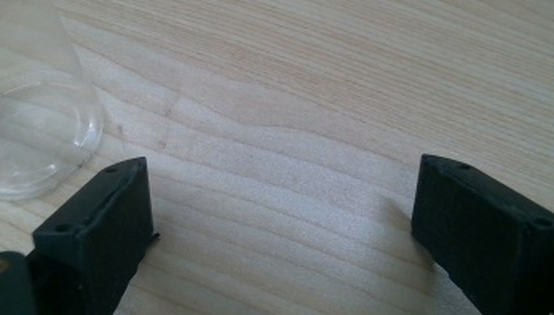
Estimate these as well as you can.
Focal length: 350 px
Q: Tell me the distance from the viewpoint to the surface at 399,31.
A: 0.149 metres
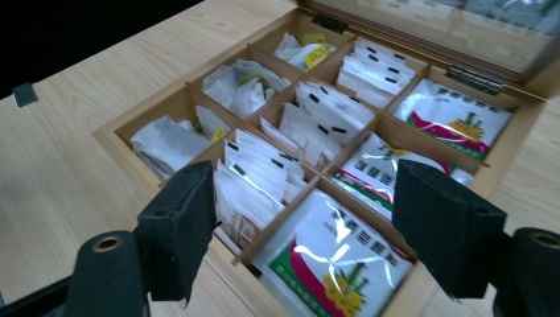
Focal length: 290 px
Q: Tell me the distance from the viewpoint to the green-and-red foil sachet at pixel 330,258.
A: 0.151 metres
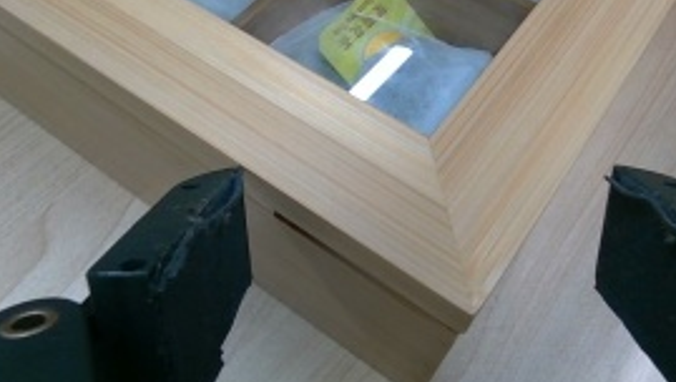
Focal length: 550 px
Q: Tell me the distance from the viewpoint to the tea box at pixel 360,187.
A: 0.098 metres
